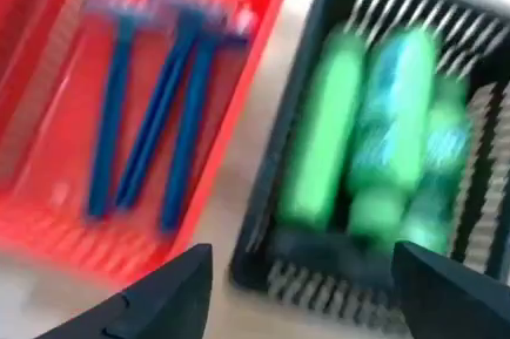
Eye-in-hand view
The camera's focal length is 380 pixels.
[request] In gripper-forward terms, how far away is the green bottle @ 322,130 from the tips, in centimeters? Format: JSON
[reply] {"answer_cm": 8.0}
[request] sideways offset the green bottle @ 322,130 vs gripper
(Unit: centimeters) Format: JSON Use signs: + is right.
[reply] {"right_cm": 1.1}
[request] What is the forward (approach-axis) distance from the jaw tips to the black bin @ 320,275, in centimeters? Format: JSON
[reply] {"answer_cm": 8.0}
